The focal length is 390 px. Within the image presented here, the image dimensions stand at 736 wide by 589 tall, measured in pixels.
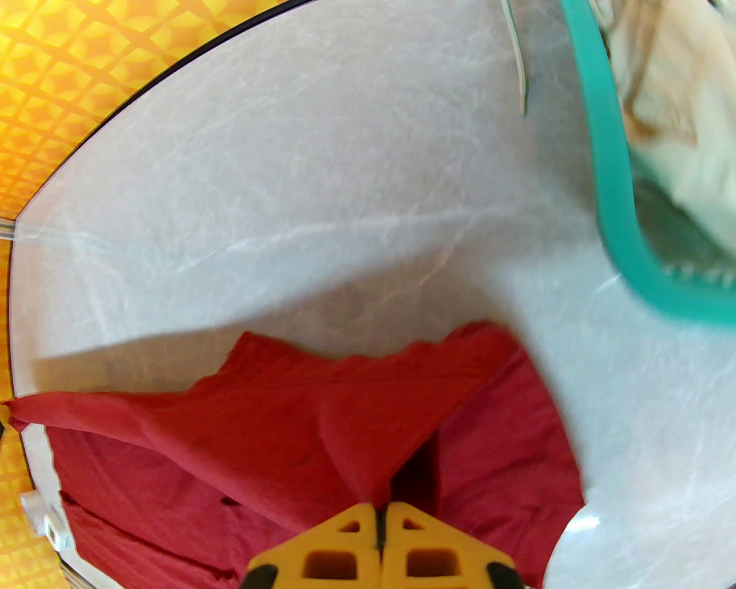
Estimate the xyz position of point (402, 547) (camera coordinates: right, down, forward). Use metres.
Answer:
(0.007, 0.047, 0.067)

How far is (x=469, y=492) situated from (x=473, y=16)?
0.324 meters

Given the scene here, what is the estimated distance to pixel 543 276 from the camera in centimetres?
19.8

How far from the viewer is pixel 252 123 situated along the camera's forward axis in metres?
0.263

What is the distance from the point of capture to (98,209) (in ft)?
1.076

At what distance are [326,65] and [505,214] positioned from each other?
17.6 centimetres

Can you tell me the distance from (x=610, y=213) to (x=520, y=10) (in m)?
0.228

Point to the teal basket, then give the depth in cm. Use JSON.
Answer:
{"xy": [612, 172], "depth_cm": 9.6}

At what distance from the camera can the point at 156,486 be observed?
0.932 ft

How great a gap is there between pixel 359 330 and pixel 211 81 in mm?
270

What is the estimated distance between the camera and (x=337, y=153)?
0.785ft

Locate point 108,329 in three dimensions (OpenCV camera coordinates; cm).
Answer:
(-25.3, 1.5, 30.9)

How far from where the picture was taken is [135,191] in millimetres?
305

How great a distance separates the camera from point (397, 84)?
0.749 ft

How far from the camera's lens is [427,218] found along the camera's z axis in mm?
220

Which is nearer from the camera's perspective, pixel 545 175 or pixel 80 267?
pixel 545 175

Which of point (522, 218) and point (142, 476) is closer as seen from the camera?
point (522, 218)

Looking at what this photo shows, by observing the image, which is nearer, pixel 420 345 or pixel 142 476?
pixel 420 345
